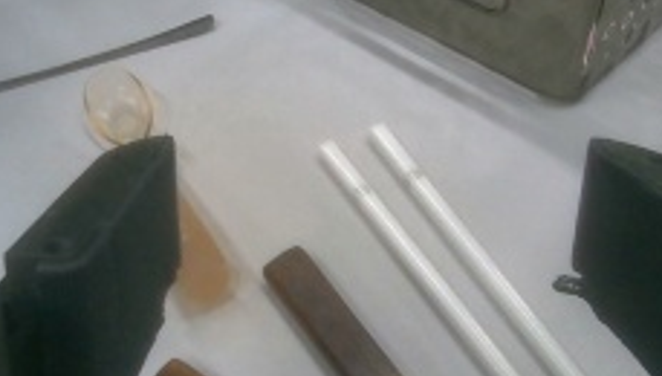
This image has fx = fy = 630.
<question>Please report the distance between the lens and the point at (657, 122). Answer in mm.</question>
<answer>The point at (657, 122) sits about 249 mm away.</answer>
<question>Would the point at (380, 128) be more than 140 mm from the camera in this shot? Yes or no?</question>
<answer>yes</answer>
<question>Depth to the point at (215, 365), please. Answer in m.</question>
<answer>It's about 0.20 m away.</answer>
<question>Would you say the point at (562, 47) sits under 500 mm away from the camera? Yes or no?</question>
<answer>yes</answer>
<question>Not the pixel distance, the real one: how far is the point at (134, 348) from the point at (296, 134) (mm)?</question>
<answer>Around 190 mm.</answer>
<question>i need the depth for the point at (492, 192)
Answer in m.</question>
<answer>Approximately 0.24 m.</answer>
